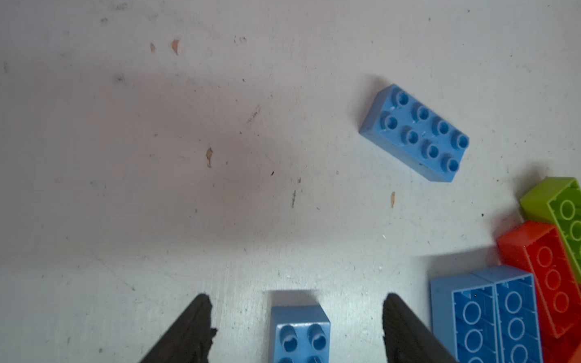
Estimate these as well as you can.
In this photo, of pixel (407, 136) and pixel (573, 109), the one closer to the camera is pixel (407, 136).
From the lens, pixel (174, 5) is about 16 cm away.
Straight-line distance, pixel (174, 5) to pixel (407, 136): 16 cm.
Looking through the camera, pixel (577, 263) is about 20 cm away.
